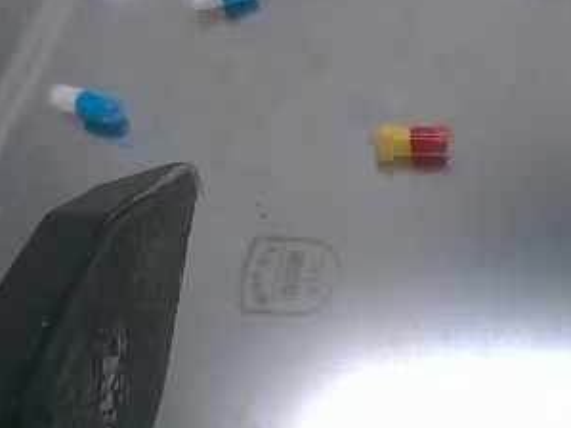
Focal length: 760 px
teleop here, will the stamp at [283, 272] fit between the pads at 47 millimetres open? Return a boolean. True
